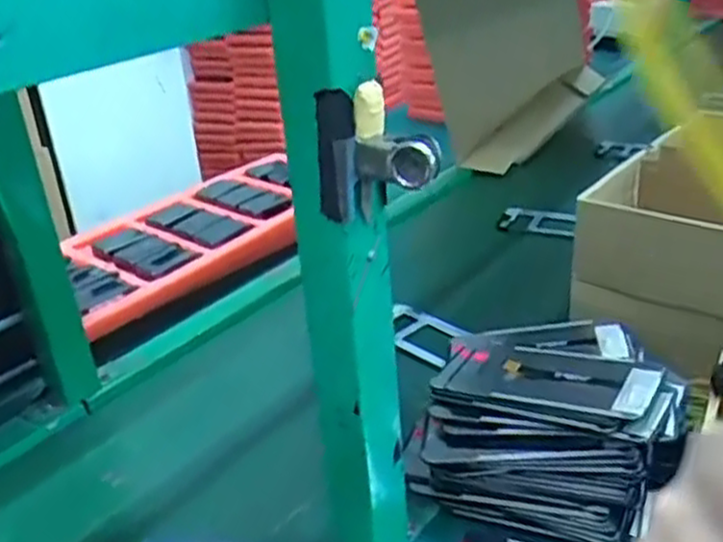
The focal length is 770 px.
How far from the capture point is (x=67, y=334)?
31.11 inches

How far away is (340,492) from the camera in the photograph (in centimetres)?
55.3

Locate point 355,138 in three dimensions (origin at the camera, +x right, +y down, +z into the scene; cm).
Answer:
(-0.3, -7.1, 41.4)

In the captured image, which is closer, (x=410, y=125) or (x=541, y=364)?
(x=541, y=364)

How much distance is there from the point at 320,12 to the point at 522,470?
37.0cm

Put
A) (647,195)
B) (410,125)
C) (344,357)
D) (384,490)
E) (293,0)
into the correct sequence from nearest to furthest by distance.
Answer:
(293,0) < (344,357) < (384,490) < (647,195) < (410,125)

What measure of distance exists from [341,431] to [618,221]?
375 mm

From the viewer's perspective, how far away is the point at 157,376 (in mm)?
834

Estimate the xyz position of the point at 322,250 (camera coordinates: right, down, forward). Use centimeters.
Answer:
(-2.3, -1.2, 45.4)

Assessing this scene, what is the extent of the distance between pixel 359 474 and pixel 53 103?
1.694 metres

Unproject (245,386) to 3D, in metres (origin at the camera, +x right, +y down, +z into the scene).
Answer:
(-0.128, 0.128, 0.845)

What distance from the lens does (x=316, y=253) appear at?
45.8 cm

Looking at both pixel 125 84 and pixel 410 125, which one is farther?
pixel 125 84

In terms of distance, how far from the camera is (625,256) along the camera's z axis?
777 mm

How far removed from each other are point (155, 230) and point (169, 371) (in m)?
0.314

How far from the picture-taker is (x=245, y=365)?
844 millimetres

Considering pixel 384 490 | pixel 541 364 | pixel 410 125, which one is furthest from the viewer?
pixel 410 125

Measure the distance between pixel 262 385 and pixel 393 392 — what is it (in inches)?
13.41

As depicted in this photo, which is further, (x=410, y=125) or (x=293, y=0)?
(x=410, y=125)

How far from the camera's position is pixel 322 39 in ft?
1.286

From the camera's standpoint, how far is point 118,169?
83.10 inches

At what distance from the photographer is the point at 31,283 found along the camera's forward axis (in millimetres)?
754

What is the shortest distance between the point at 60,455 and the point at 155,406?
105 mm
